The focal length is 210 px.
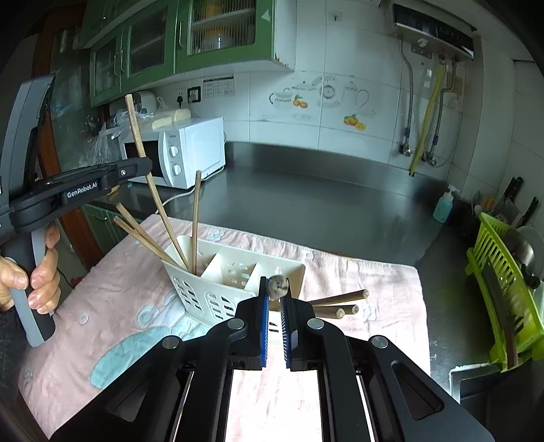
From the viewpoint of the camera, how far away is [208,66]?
50.4 cm

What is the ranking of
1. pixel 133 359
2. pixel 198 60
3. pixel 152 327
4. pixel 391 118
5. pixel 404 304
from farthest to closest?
pixel 391 118 → pixel 198 60 → pixel 404 304 → pixel 152 327 → pixel 133 359

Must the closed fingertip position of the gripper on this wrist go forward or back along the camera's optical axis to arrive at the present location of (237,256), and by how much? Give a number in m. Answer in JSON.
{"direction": "forward", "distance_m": 0.159}

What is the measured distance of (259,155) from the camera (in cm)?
95.6

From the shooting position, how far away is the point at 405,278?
0.41 meters

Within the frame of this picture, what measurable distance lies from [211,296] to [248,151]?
0.85 m

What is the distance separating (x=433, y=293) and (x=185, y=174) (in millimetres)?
877

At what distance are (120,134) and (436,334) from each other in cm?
129.8

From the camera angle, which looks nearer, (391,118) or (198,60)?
(198,60)

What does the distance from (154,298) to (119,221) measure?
22.5 centimetres

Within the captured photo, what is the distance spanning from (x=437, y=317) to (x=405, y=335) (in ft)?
0.41

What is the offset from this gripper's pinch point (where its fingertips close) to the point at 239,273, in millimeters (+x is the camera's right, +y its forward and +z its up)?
(-47, 172, -26)

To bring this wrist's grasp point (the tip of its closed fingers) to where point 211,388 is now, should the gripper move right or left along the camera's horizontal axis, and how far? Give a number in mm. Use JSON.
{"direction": "left", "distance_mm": 18}

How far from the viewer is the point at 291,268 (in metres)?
0.27

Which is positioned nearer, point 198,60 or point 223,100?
point 198,60

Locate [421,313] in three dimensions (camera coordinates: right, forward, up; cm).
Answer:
(31.7, 33.2, -17.4)

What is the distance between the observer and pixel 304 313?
0.09 m

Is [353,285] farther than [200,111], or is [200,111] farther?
[200,111]

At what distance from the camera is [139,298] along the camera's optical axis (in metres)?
0.35

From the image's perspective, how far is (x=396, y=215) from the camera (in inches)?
26.77

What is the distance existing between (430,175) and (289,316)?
1021 millimetres

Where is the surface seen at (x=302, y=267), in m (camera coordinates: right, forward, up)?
(0.039, 0.259, -0.046)

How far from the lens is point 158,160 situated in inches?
28.29

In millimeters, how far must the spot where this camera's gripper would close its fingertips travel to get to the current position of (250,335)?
54

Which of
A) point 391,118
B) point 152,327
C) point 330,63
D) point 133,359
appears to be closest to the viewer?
point 133,359

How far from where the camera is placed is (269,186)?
0.82 metres

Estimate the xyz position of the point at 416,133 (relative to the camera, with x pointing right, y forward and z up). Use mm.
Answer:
(623, 666, 420)
